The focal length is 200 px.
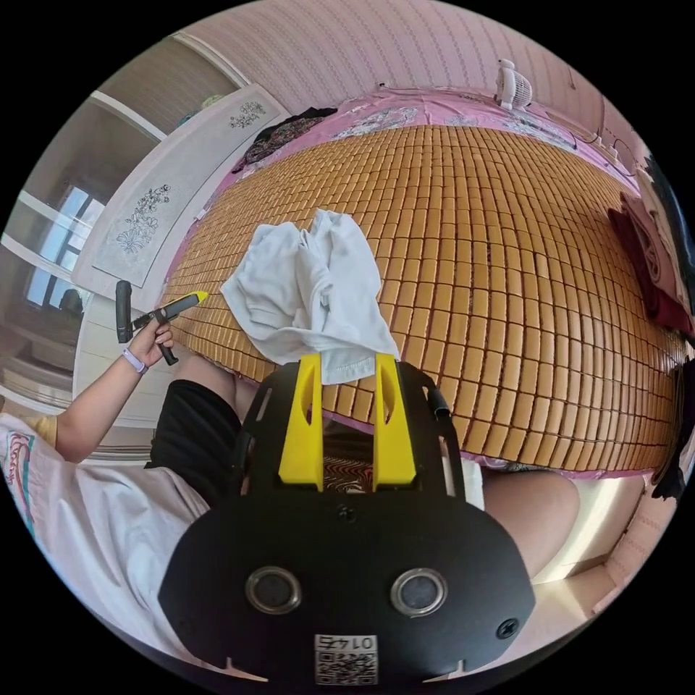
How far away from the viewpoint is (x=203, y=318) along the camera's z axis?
0.421m

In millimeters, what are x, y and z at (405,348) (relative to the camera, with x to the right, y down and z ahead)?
(65, -8, 231)

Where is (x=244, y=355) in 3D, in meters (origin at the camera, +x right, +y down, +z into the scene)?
(-0.185, 0.000, 0.332)

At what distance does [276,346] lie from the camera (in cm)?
29.3

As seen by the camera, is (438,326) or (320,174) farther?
(320,174)

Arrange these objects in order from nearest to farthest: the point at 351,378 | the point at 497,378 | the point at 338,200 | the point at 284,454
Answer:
the point at 284,454 → the point at 497,378 → the point at 351,378 → the point at 338,200

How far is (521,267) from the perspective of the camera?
19.2 cm

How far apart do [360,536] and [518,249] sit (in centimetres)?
33.5

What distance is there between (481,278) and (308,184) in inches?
18.42

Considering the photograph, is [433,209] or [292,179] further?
[292,179]

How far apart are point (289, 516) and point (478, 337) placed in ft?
0.770

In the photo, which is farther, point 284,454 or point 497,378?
point 497,378

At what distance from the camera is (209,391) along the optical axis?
0.371 meters

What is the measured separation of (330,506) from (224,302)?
1.559 feet

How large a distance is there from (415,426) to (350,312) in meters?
0.205

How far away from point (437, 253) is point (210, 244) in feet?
2.340

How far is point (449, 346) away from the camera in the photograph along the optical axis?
212 millimetres

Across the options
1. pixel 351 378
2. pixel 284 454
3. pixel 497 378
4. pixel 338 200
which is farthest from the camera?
pixel 338 200

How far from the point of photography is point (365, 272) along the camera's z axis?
0.876ft

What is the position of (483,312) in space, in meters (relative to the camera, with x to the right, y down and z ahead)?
(0.157, -0.050, 0.204)

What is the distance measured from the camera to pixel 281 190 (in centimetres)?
44.4

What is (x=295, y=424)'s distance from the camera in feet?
0.244

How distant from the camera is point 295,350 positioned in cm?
27.7
